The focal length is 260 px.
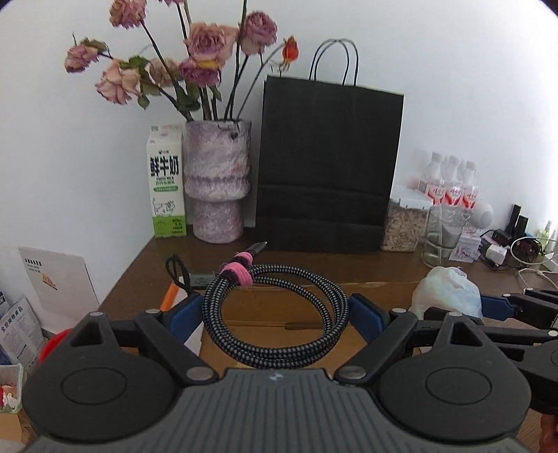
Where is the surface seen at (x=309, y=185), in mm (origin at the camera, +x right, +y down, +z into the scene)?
(58, -86, 465)

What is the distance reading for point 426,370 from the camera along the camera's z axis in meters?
0.054

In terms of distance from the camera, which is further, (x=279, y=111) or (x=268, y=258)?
(x=268, y=258)

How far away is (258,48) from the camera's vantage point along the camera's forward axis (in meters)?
0.316

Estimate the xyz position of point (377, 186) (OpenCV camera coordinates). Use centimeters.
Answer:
(18.8, -8.7, 45.6)

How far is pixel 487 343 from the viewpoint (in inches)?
2.41

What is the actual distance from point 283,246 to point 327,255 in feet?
0.294

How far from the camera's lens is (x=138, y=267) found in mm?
418

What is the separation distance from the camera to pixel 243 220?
0.548m

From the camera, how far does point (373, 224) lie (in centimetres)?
49.0

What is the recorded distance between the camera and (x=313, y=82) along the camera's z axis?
0.398 meters

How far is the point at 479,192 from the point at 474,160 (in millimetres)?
98

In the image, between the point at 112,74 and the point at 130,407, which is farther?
the point at 112,74

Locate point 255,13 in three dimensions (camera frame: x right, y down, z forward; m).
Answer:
(-0.032, -0.324, 0.281)

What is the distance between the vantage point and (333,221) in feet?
1.610

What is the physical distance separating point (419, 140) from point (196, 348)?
607mm

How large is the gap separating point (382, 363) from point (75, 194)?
81.1 centimetres

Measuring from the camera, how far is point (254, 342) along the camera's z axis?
0.976ft

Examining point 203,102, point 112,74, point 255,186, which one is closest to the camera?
point 112,74

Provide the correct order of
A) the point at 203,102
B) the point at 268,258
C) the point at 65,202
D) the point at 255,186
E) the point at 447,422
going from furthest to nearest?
the point at 65,202 → the point at 255,186 → the point at 268,258 → the point at 203,102 → the point at 447,422

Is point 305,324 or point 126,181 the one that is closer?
point 305,324

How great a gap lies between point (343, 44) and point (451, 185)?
41.1cm

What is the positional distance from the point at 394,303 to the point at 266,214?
275mm
